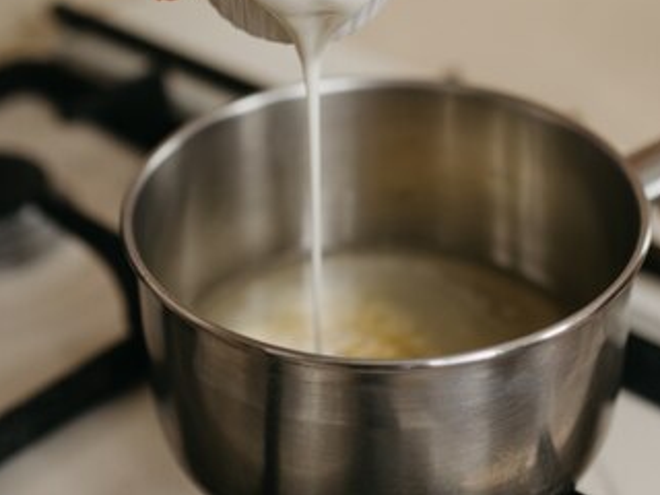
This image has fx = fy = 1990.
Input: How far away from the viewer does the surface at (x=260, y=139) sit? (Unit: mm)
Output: 626 millimetres
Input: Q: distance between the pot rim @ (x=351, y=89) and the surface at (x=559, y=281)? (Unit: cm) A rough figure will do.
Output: 9 centimetres
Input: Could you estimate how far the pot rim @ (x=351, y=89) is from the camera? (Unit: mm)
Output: 631 millimetres
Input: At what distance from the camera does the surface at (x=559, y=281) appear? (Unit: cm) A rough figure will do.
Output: 64 centimetres
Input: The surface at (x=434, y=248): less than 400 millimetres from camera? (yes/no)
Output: no
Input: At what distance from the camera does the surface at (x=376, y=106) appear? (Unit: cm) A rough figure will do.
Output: 64 centimetres
